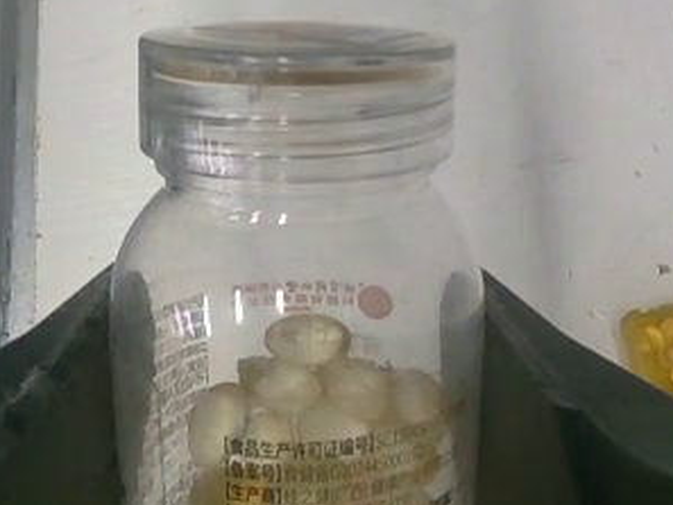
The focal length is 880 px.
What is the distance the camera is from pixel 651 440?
0.261 feet

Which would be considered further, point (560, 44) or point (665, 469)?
point (560, 44)

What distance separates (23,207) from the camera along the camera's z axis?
1.127ft

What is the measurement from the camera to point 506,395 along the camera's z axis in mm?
109

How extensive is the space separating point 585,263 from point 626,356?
0.035 m

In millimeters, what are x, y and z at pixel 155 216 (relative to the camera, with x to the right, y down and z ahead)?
(-23, -5, 110)

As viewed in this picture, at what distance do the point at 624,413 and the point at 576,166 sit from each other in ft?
0.806

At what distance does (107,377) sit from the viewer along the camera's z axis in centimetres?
11.8

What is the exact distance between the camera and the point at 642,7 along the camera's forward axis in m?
0.330

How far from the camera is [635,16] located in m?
0.329

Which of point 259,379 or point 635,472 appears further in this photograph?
point 259,379

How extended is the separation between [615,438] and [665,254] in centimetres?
25.0

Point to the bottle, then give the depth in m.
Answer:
(295, 424), 0.102 m

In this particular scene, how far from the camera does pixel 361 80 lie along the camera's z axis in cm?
9.7

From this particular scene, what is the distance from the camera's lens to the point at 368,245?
0.337 ft

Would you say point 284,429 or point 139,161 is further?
point 139,161

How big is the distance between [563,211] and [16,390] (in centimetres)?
25.7

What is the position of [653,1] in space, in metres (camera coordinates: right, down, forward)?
(0.120, -0.095, 0.330)
